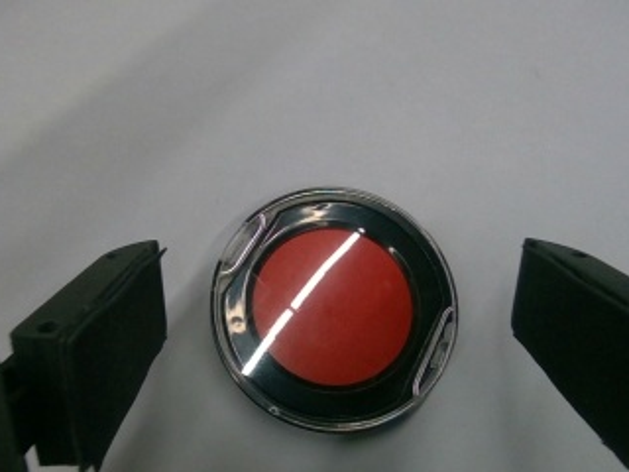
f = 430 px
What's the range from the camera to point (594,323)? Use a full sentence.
The camera is separated from point (594,323) by 73 millimeters.
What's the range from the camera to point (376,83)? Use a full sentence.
The camera is separated from point (376,83) by 146 millimeters.
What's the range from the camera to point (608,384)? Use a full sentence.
The camera is separated from point (608,384) by 70 millimeters.
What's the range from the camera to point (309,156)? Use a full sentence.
The camera is separated from point (309,156) by 132 millimeters.
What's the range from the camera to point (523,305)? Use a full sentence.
The camera is separated from point (523,305) by 91 millimeters.
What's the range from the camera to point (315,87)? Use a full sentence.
The camera is separated from point (315,87) by 143 millimeters.
